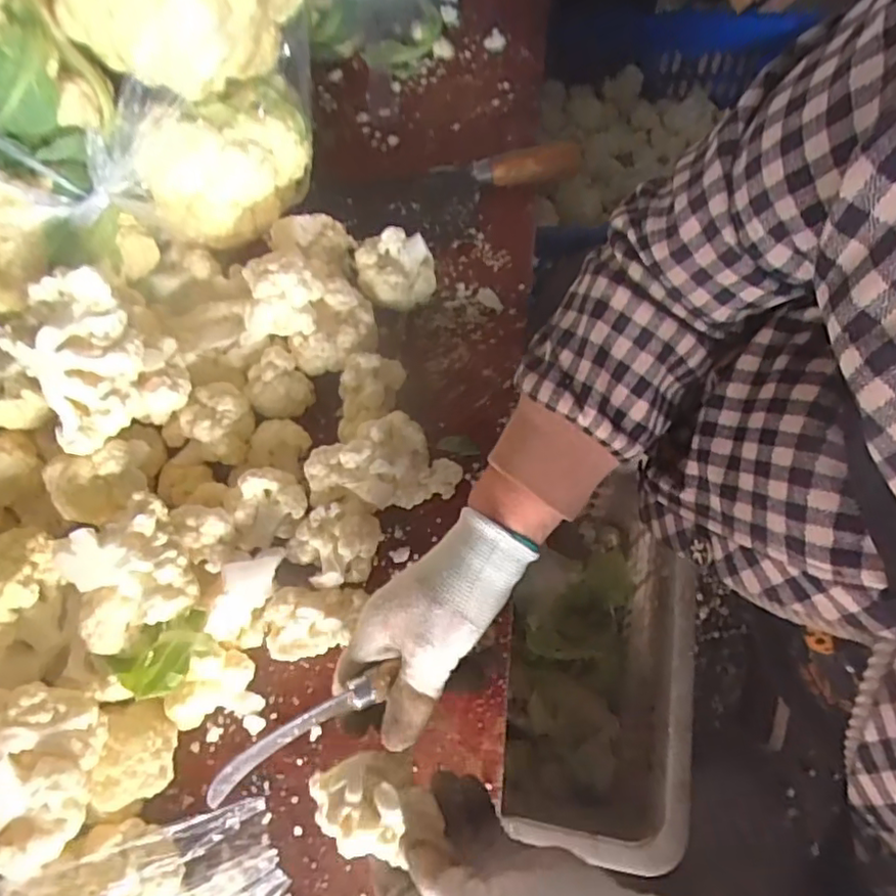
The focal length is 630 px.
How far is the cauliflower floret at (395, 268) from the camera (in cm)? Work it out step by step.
Edge pixels: (395, 226), (395, 310)
Physical size ≈ 7.2 cm
Apparent size = 310 − 226 = 84 px
Distance = focal length × physical size ÷ apparent size = 630 × 7.2 ÷ 84 = 54.0 cm
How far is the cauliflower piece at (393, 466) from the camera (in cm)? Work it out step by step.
Edge pixels: (303, 467), (461, 468)
Physical size ≈ 11.7 cm
Apparent size = √((461 − 303)² + (468 − 467)²) = 158 px
Distance = focal length × physical size ÷ apparent size = 630 × 11.7 ÷ 158 = 46.7 cm
